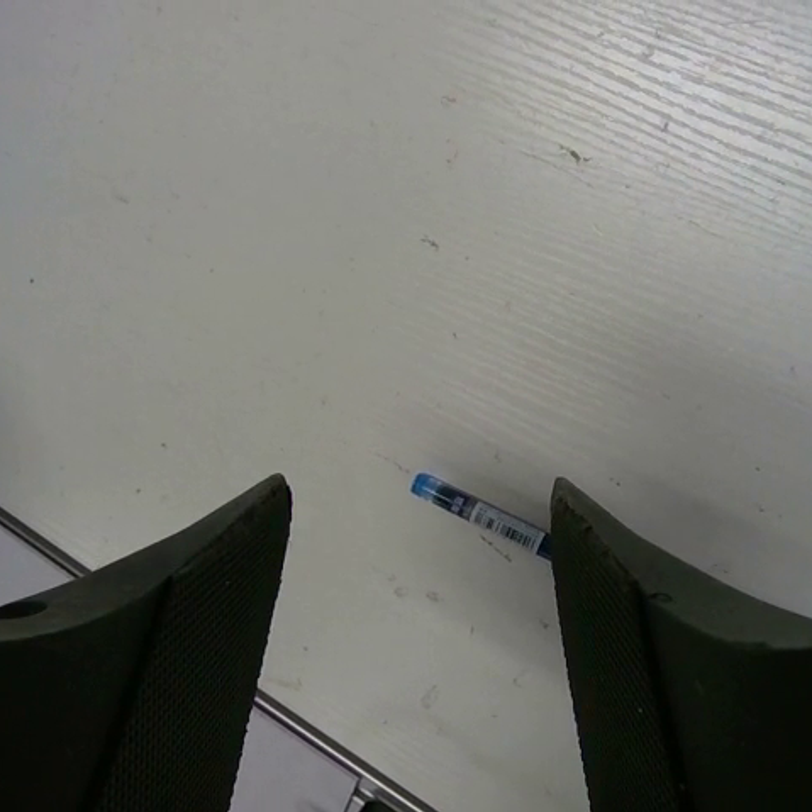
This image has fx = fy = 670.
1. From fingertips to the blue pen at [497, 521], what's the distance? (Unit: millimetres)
120 millimetres
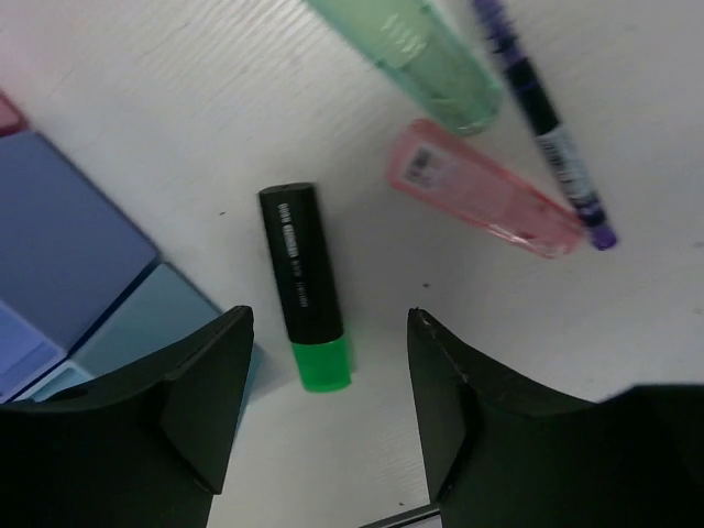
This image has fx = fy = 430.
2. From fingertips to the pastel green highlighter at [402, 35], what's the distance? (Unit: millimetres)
96 millimetres
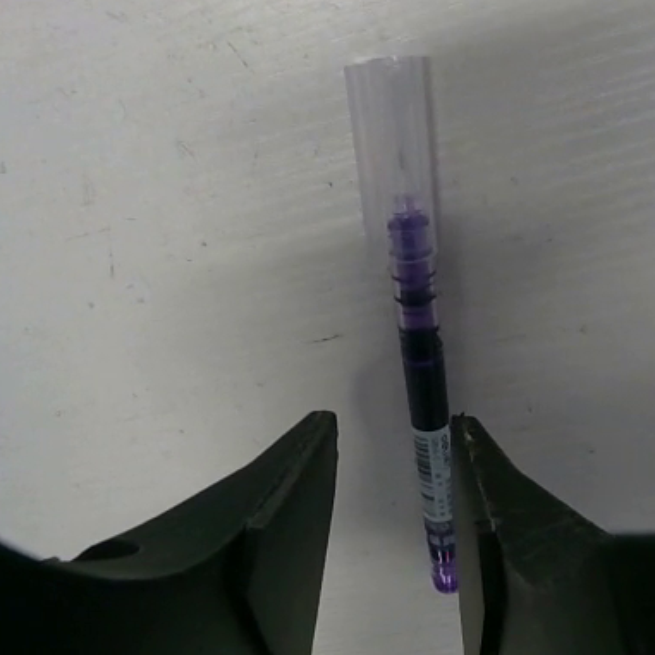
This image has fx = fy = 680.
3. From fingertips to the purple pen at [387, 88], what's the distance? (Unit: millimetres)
71 millimetres
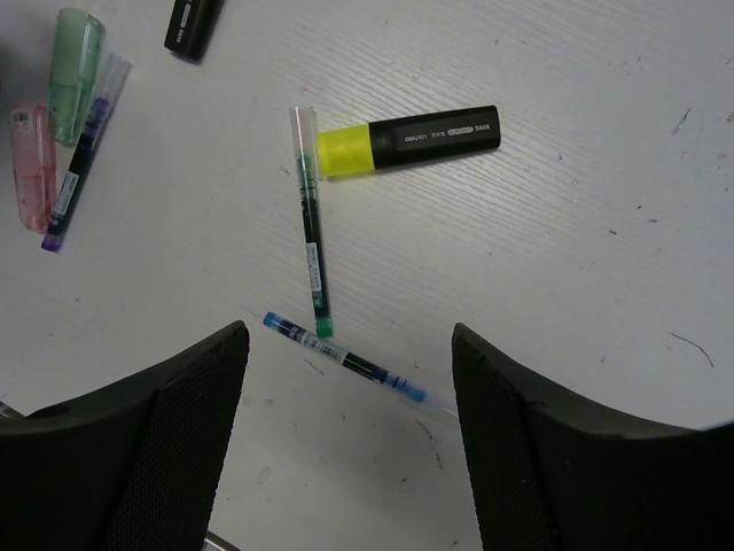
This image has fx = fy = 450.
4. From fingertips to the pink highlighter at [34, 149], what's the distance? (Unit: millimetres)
285 millimetres
